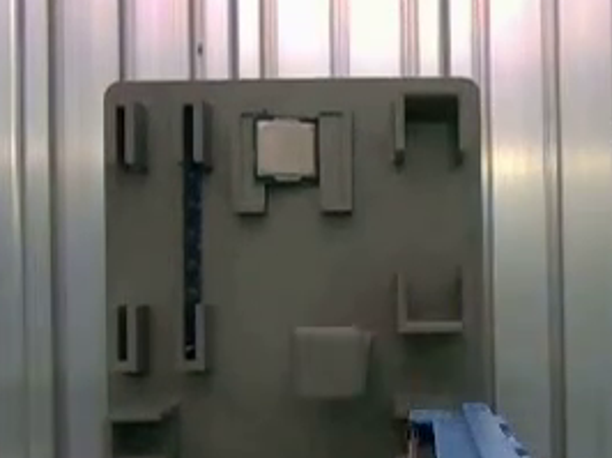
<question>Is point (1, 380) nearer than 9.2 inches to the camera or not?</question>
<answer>no</answer>
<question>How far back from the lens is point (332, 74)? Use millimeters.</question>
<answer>It's about 525 millimeters away.</answer>
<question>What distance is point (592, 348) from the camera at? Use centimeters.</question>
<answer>Depth: 49.8 centimeters.</answer>
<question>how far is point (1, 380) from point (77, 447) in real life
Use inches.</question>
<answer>Around 2.2 inches, point to point.</answer>
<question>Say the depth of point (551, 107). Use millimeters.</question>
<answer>Maybe 515 millimeters.</answer>
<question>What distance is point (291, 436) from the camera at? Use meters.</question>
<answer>Close to 0.505 meters.</answer>
